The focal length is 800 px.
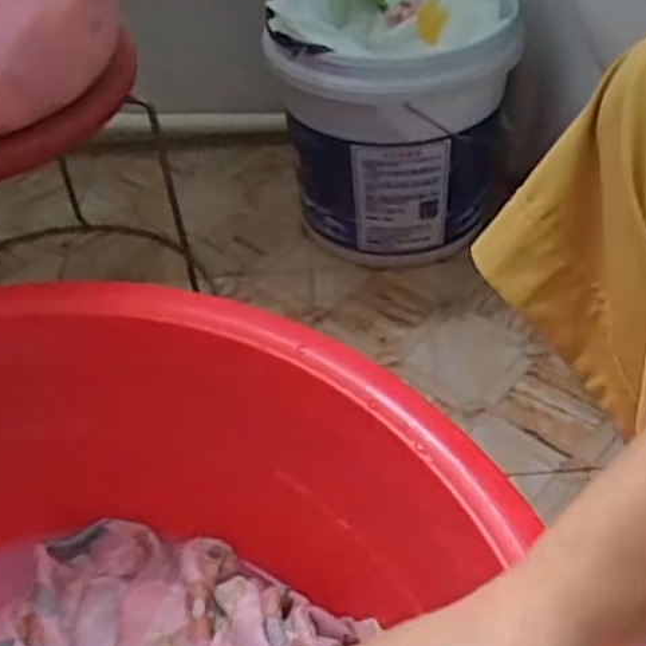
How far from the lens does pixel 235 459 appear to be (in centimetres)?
59.3

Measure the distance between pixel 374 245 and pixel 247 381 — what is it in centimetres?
37.2

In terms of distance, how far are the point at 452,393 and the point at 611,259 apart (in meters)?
0.373

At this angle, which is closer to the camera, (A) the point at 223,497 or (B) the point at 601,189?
(B) the point at 601,189

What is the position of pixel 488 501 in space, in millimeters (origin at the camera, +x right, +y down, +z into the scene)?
(90, 97, 435)

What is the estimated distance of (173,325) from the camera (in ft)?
1.800

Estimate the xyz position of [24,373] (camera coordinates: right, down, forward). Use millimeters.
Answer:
(-216, 36, 584)

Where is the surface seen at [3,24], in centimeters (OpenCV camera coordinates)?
(-19.6, -18.3, 49.0)

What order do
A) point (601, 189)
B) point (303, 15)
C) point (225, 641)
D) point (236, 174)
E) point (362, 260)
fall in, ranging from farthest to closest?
1. point (236, 174)
2. point (362, 260)
3. point (303, 15)
4. point (225, 641)
5. point (601, 189)

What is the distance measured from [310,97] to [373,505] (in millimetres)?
417

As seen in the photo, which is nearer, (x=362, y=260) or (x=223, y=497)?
(x=223, y=497)

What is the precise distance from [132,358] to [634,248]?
0.351 metres

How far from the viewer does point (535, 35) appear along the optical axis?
3.274 ft

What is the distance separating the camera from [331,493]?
54.7 centimetres

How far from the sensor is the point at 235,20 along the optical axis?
3.096 feet

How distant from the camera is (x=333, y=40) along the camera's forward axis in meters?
0.734

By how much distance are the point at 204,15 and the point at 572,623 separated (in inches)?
34.31

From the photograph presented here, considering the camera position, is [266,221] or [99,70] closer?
[99,70]

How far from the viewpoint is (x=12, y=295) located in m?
0.563

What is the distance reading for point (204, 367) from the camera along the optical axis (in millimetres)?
562

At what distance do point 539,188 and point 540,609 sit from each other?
0.817 feet

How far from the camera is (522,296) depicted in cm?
43.5

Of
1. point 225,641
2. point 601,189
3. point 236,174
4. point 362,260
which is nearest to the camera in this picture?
point 601,189
